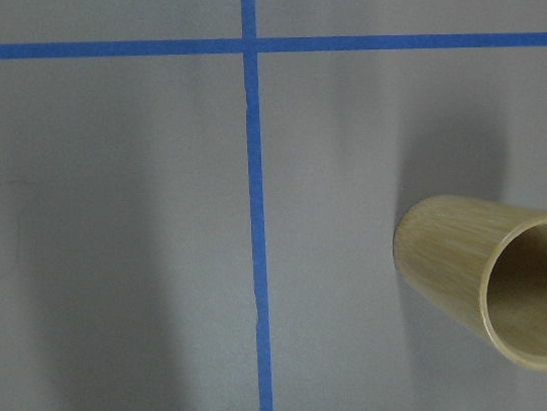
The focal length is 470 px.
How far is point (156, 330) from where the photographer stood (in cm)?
34.9

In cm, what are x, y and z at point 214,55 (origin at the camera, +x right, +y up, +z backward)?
(-4.2, 10.7, -33.0)

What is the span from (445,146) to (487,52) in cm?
7.7

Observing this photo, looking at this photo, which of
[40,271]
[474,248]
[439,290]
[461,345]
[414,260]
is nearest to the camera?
[474,248]

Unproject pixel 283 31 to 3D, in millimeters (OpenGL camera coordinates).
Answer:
(7, 124, -331)

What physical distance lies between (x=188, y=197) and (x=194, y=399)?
0.502 feet

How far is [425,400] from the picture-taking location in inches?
14.51

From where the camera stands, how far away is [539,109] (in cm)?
34.8

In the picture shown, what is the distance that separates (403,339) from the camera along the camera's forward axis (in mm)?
362

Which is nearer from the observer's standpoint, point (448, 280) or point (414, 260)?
point (448, 280)

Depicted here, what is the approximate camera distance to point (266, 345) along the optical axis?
14.00 inches

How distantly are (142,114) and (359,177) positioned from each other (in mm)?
163

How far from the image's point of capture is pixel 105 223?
0.339 meters

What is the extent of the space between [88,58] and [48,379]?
23.3 centimetres

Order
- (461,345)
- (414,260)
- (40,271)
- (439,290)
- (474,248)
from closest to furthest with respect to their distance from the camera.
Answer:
(474,248)
(439,290)
(414,260)
(40,271)
(461,345)

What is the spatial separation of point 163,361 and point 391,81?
267mm

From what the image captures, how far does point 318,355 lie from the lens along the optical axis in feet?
1.178

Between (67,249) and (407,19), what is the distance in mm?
297

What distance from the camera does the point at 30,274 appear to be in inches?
13.37

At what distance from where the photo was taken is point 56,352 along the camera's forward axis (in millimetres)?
347

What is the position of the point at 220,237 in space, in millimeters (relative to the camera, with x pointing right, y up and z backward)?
(-39, -24, -345)

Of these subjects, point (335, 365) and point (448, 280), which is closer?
point (448, 280)

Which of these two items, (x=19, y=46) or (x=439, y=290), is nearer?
(x=439, y=290)
